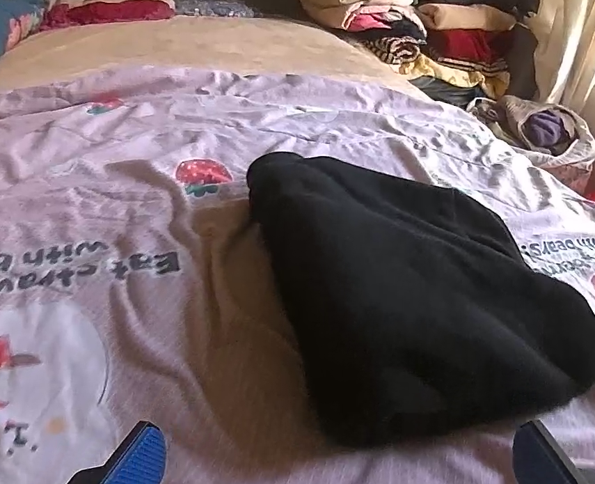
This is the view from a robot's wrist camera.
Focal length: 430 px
<question>Find the depth of the spot at pixel (133, 28).</question>
<answer>The spot at pixel (133, 28) has a depth from the camera of 46.7 inches.</answer>
<question>What's the distance from my viewpoint to the pink strawberry-print bedspread at pixel (59, 257)?</question>
<answer>In this image, the depth of the pink strawberry-print bedspread at pixel (59, 257) is roughly 11.3 inches.</answer>
<question>Is the gap between the camera and the spot at pixel (257, 165) smaller than 20 inches? Answer yes or no.</question>
<answer>Yes</answer>
<question>Find a black garment. Give the pixel, then the depth in inches.</question>
<answer>(421, 299), 8.6 inches</answer>
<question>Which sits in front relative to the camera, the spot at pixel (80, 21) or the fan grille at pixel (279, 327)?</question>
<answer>I can't spot any fan grille.</answer>
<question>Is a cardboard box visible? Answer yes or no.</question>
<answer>No</answer>
